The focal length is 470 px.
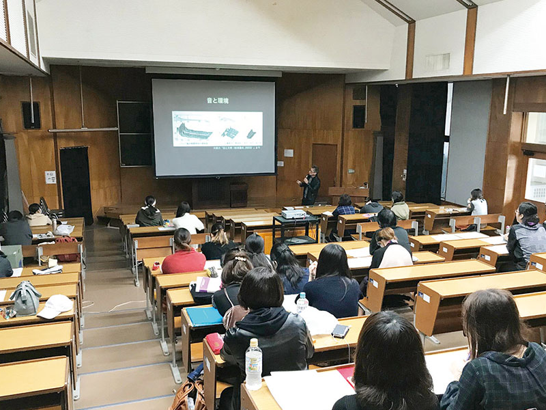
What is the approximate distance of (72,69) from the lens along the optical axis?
9.98 m

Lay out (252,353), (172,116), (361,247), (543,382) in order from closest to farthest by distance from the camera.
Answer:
(543,382) → (252,353) → (361,247) → (172,116)

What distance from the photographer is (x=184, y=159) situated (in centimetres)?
1031

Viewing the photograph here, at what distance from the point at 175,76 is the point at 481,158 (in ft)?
21.5

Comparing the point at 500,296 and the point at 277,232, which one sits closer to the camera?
the point at 500,296

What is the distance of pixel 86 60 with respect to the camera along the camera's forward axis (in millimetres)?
8464

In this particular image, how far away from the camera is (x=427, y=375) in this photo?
1.67 m

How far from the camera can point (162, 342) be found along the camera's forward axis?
4.66 m

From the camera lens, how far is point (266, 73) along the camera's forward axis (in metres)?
10.3

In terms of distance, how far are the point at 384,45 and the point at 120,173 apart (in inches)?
257

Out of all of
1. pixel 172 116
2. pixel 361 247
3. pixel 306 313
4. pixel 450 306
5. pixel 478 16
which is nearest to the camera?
pixel 306 313

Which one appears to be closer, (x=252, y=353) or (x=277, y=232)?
(x=252, y=353)

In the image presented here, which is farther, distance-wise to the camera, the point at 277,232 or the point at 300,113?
the point at 300,113

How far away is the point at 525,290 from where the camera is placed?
4.00 m

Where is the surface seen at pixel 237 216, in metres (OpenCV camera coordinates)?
(-0.66, 0.21, 8.75)

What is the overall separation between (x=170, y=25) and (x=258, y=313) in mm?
7100

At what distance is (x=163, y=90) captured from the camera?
9904 mm

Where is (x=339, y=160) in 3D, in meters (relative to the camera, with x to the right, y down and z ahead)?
(1.67, -1.11, 11.70)

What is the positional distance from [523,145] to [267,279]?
759 cm

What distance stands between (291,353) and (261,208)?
28.5 feet

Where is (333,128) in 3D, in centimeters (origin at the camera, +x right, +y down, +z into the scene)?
(152, -192, 1172)

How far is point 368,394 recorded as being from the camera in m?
1.62

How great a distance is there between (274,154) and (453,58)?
446cm
